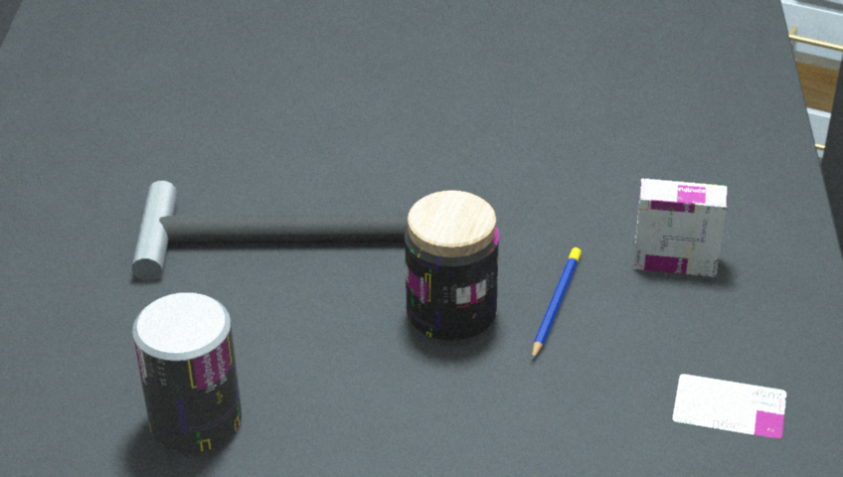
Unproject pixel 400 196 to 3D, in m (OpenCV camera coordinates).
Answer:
(-0.020, -0.040, 1.476)

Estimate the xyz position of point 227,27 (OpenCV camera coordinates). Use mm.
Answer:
(-212, -230, 1705)

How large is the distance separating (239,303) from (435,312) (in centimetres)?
18.3

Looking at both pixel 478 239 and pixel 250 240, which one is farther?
pixel 250 240

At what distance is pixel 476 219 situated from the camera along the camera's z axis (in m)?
1.278

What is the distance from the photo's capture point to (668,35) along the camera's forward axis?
1.683 meters

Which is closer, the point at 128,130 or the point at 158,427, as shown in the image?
the point at 158,427

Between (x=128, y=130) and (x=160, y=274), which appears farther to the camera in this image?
(x=128, y=130)

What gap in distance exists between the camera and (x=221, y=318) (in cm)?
118.9

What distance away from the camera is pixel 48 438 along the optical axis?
4.085 feet

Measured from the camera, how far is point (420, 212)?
1.285 metres

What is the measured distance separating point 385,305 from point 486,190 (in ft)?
0.607

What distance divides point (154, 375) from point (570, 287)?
1.281 ft

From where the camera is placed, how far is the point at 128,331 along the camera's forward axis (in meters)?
1.339

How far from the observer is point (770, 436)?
123.7cm

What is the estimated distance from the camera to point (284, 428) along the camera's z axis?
125.0cm

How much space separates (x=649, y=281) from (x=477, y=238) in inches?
7.91
